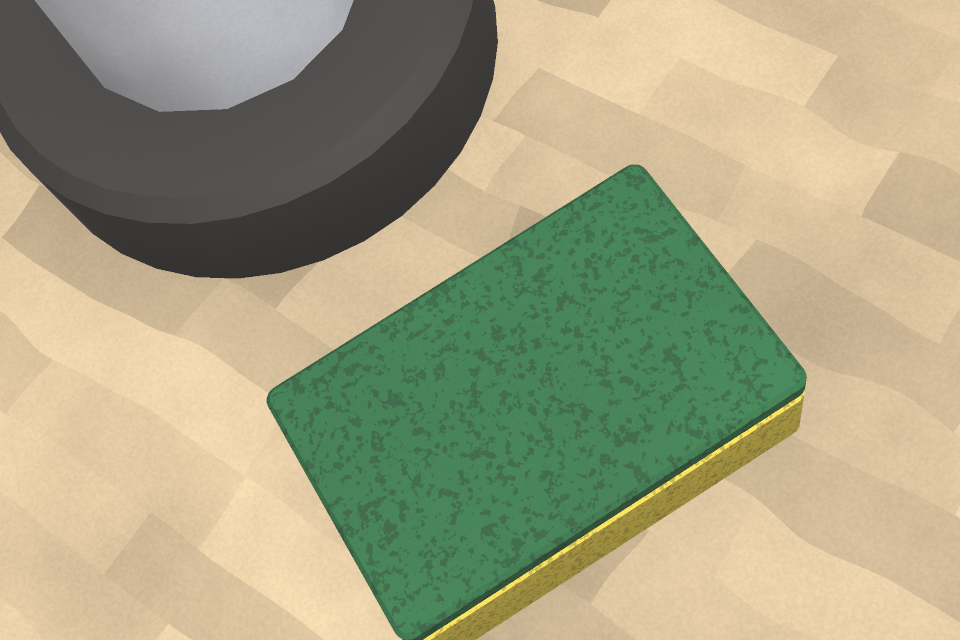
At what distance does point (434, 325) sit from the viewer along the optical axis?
250mm

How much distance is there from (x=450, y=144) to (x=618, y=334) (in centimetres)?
6.8

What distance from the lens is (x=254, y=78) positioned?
265mm

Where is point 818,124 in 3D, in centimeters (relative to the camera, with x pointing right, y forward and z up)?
(7.3, 28.4, 4.2)

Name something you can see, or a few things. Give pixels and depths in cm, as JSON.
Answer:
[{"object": "sponge", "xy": [538, 410], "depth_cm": 23.9}]

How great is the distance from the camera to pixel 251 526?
10.68 inches

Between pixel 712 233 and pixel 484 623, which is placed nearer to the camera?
pixel 484 623

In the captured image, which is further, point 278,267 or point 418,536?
point 278,267

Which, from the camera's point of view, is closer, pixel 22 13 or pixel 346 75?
pixel 346 75

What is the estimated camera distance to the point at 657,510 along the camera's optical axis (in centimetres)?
24.8

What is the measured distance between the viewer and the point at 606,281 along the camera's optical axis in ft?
0.81

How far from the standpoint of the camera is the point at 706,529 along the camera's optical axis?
25.4 centimetres

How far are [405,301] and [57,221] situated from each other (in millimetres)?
89

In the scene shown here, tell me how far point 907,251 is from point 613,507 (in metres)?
0.09

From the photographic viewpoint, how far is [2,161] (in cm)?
31.9

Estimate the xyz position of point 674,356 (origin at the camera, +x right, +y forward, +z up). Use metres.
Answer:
(0.035, 0.239, -0.007)

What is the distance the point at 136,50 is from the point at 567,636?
0.459 ft

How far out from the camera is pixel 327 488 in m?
0.24
